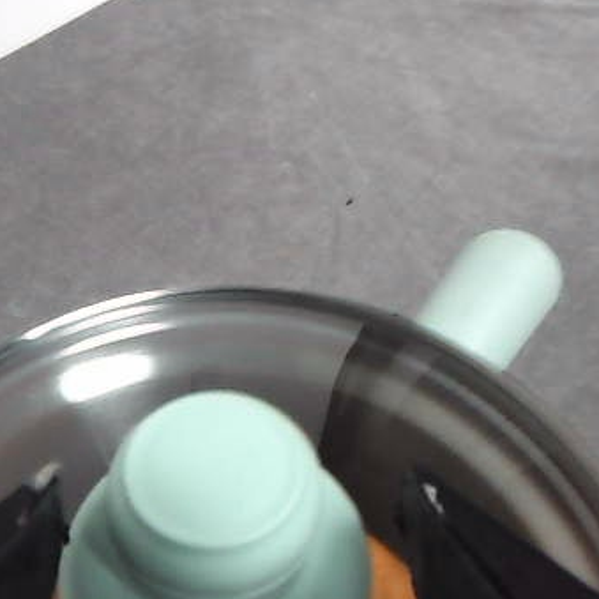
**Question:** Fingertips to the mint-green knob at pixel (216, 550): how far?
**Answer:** approx. 0.7 in

